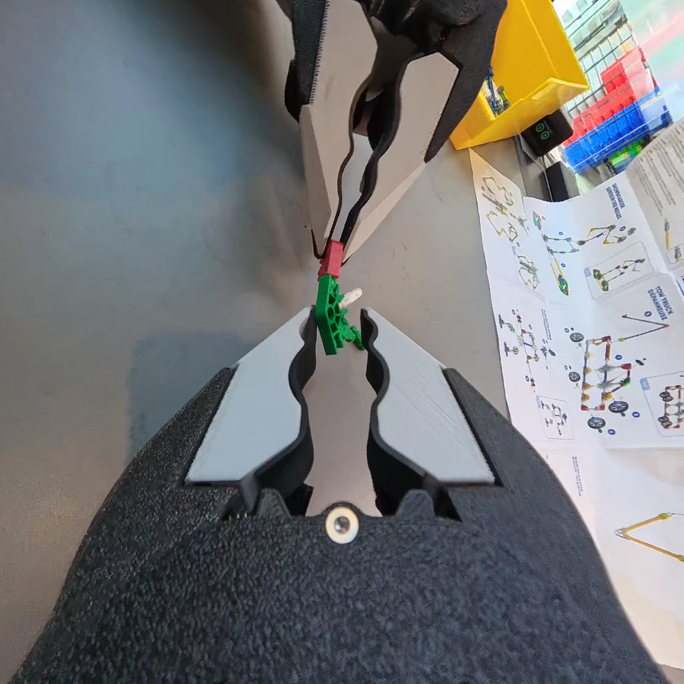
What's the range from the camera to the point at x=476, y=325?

about 28.3 centimeters

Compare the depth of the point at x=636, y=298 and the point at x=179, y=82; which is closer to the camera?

the point at x=179, y=82

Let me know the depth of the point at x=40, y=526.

about 9.6 centimeters

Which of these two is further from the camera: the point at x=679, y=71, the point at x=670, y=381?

the point at x=679, y=71

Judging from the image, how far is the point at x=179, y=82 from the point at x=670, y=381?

about 51.6 centimeters

